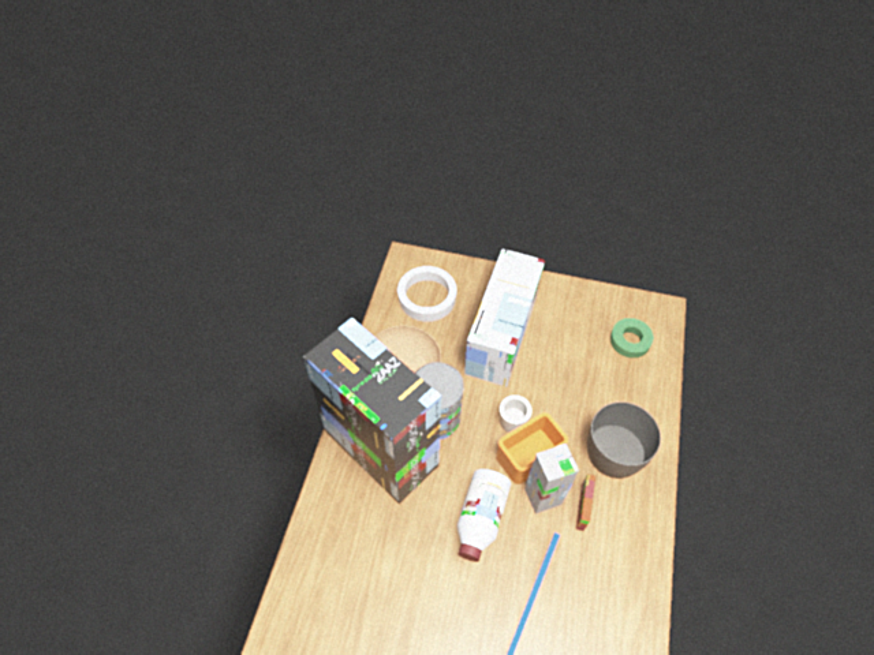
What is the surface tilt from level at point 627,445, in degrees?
about 0 deg

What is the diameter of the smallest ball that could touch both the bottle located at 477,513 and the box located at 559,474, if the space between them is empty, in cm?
about 2.3 centimetres

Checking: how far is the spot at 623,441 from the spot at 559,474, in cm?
about 20.3 centimetres

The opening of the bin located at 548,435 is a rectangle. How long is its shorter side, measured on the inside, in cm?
about 4.7 centimetres

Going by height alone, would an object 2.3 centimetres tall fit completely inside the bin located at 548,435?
yes

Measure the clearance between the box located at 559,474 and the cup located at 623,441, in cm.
about 6.0 centimetres

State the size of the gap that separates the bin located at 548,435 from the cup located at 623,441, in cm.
about 3.0 centimetres

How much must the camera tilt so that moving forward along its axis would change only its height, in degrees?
about 33 deg

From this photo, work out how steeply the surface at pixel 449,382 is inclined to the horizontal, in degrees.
about 0 deg

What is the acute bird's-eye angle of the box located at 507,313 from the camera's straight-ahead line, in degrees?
about 18 deg

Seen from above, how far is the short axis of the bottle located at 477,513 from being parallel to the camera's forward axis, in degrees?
about 72 deg

